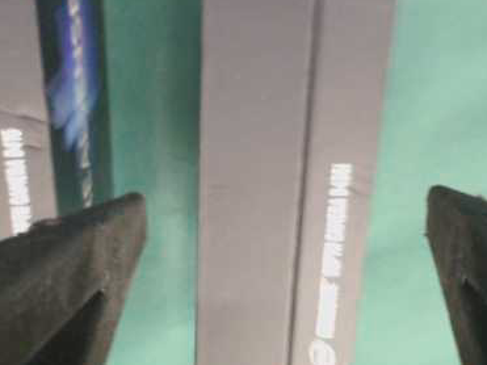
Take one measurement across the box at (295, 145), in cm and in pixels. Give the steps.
True span ~ 5.0 cm
Endpoints: (201, 140), (375, 150)
Span in the image = sqrt((375 - 201)**2 + (150 - 140)**2) = 174 px
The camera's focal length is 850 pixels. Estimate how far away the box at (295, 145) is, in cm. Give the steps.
Depth = focal length * true span / span in the image = 850 * 5.0 / 174 = 24.4 cm
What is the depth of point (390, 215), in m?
0.356
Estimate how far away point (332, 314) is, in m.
0.272
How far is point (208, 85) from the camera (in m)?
0.238
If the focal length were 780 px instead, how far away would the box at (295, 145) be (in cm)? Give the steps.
Depth = focal length * true span / span in the image = 780 * 5.0 / 174 = 22.4 cm
